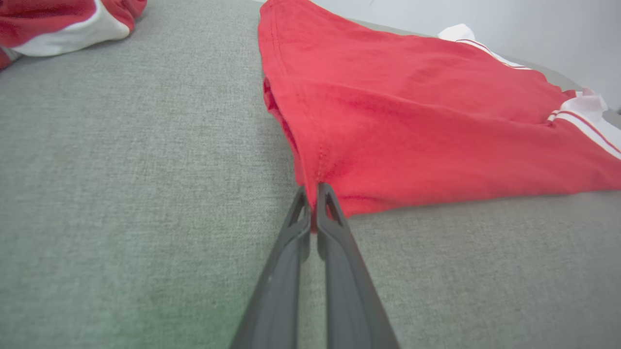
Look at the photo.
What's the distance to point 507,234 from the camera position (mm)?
158
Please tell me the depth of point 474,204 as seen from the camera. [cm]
16.6
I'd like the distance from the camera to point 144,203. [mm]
115
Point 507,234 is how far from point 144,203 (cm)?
22.2
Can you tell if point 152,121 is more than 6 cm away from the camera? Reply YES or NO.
YES.
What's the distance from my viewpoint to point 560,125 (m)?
0.229
